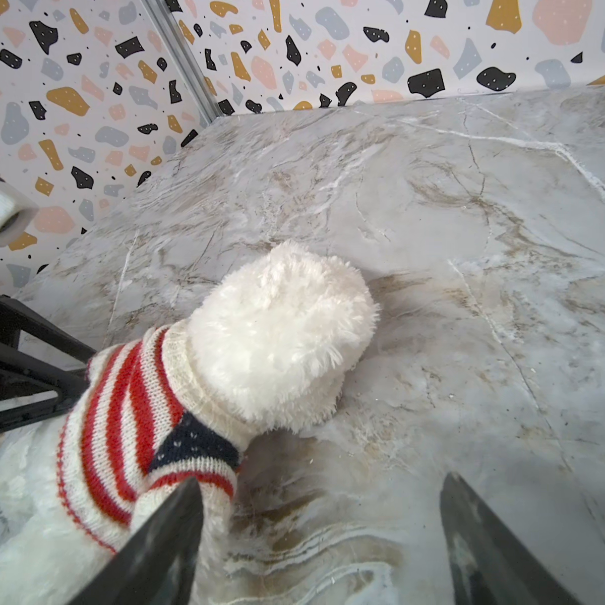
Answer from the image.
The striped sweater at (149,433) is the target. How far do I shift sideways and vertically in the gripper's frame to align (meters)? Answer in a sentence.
The sideways and vertical offset from the gripper's axis to the striped sweater at (149,433) is 0.090 meters to the left and 0.055 meters down.
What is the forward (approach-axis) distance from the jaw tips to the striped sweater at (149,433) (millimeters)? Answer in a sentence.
Along the tool axis, the striped sweater at (149,433) sits beyond the tool tip by 72 millimeters.
